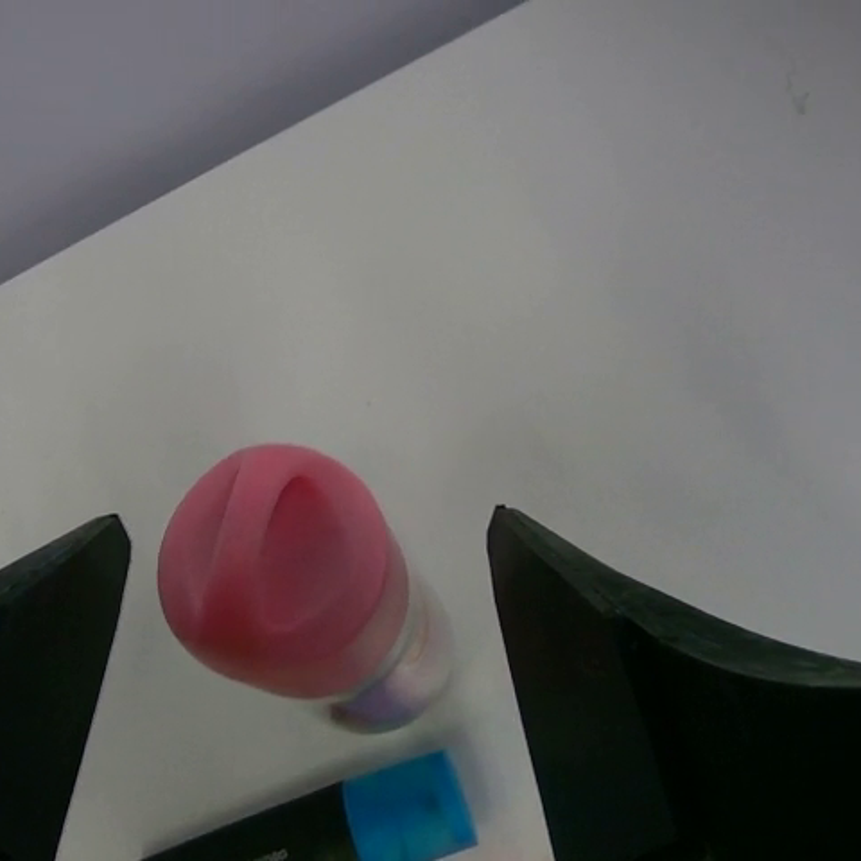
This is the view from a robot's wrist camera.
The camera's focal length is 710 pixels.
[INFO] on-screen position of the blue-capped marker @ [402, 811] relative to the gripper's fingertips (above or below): Below.
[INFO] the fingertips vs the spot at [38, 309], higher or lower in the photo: Lower.
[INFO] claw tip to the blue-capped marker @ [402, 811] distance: 4.0 inches.
